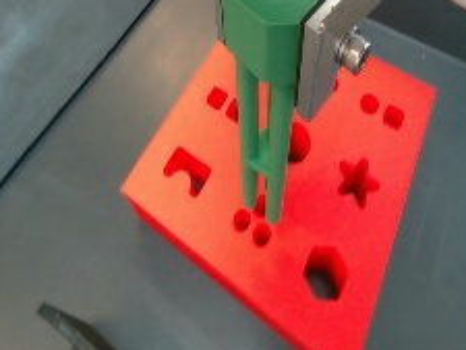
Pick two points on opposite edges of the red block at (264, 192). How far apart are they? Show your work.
Actual size ≈ 23.4 cm
Edges: (142, 157), (397, 231)
Size in the image = √((397 − 142)² + (231 − 157)²) = 266 px
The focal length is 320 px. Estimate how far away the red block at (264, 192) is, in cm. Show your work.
Depth = focal length × actual size ÷ size in the image = 320 × 23.4 ÷ 266 = 28.2 cm
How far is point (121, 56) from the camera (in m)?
0.43
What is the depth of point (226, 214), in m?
0.28
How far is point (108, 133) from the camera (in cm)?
37.9
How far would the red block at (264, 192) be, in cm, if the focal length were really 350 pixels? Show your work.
Depth = focal length × actual size ÷ size in the image = 350 × 23.4 ÷ 266 = 30.8 cm
